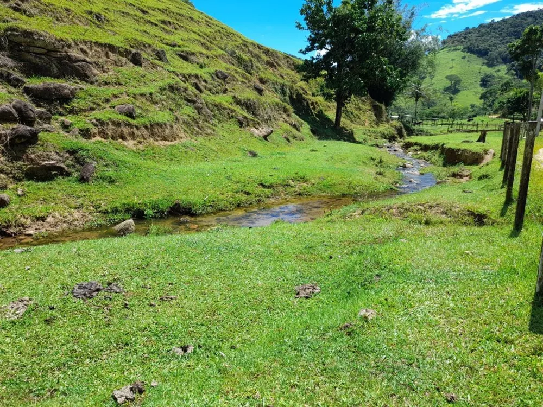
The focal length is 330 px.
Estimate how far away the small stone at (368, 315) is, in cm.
687.1
